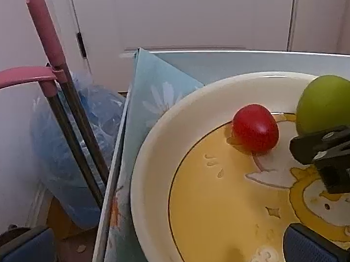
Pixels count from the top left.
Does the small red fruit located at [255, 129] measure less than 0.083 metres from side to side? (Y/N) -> Y
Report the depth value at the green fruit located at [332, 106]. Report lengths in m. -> 0.203
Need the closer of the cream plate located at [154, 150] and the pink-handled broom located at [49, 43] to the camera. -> cream plate
